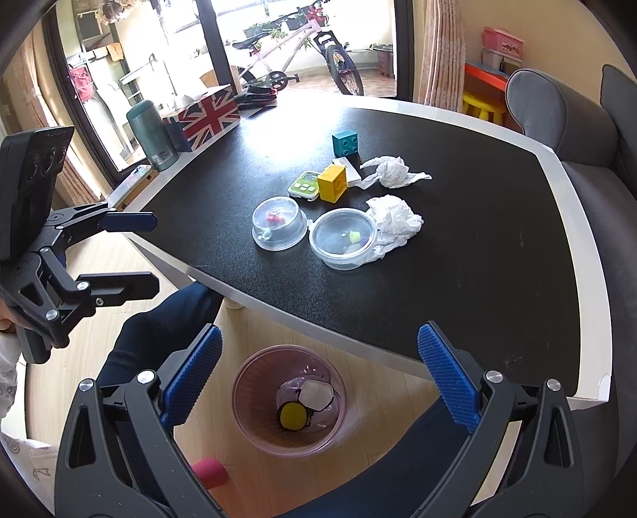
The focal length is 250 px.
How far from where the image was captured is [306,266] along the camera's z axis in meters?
0.227

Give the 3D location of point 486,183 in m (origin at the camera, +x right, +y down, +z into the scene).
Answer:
(0.231, -0.103, 0.269)

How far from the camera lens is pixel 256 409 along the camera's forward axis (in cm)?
43.6

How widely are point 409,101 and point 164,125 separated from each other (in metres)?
1.483

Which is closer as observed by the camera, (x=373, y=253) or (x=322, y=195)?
(x=373, y=253)

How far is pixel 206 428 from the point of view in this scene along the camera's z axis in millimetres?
505

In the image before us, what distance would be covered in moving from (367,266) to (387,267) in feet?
0.061

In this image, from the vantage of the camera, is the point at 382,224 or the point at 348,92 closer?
the point at 382,224

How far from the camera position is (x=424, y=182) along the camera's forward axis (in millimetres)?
279

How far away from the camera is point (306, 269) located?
226 mm

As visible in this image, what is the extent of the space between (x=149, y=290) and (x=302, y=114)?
0.479 m

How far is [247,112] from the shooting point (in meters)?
0.526

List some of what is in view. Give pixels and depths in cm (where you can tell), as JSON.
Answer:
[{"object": "clear plastic container", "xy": [343, 238]}, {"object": "pink trash bin", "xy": [289, 401], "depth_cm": 51.4}, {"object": "Union Jack tissue box", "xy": [209, 114], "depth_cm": 43.1}]

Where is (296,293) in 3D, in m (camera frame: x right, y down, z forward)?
(-0.019, 0.031, 0.213)

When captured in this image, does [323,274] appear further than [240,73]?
No

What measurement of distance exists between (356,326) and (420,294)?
6.2 centimetres

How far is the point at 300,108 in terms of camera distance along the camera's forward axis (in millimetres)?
484

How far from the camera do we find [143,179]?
382mm
